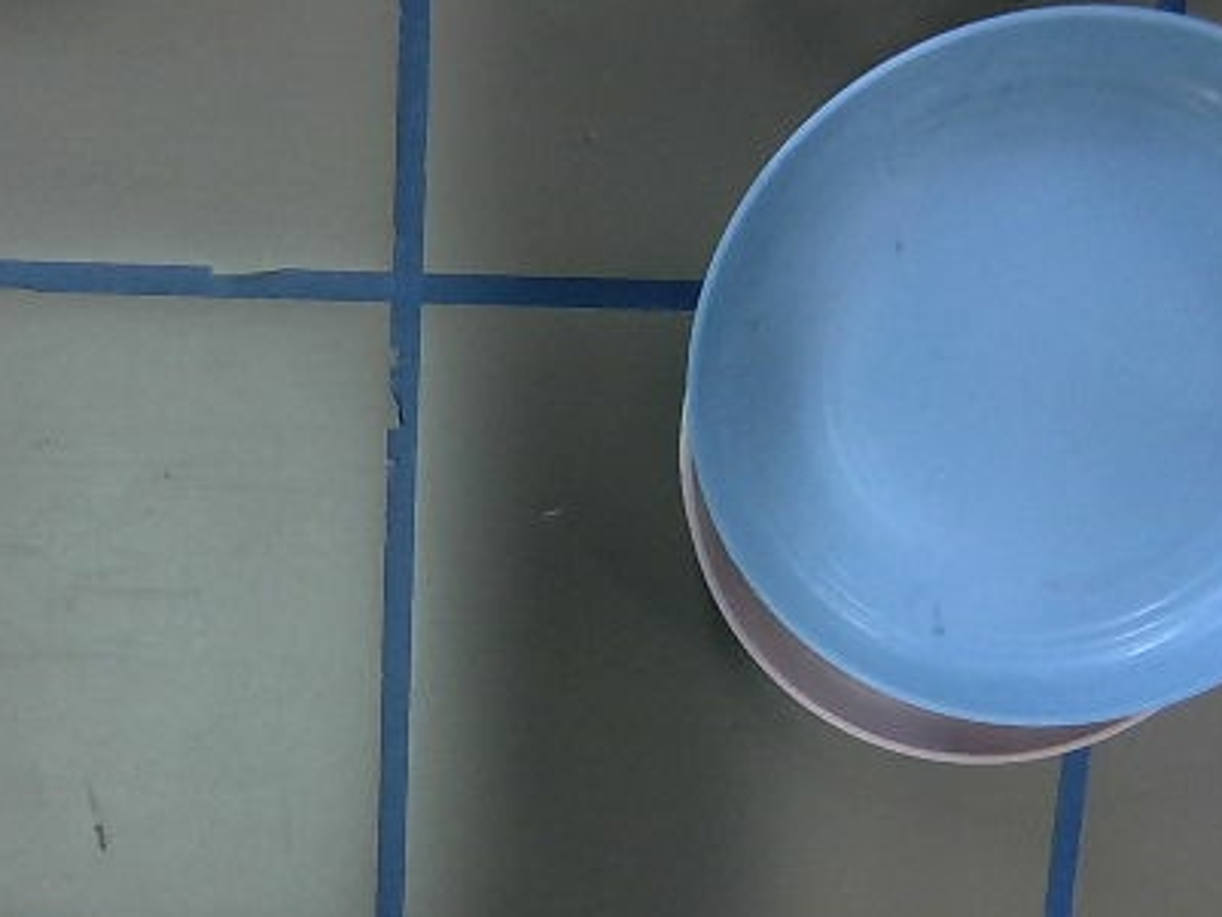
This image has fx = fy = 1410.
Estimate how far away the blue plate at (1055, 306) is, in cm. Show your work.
Physical span ≈ 20.4 cm
Edge pixels: (1058, 10), (1058, 720)
Apparent span = 720 - 10 = 710 px
Distance from the camera = focal length * physical span / apparent span = 1410 * 20.4 / 710 = 40.5 cm
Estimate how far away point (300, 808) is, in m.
0.506
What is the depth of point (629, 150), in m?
0.463
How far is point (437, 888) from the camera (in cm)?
51.2
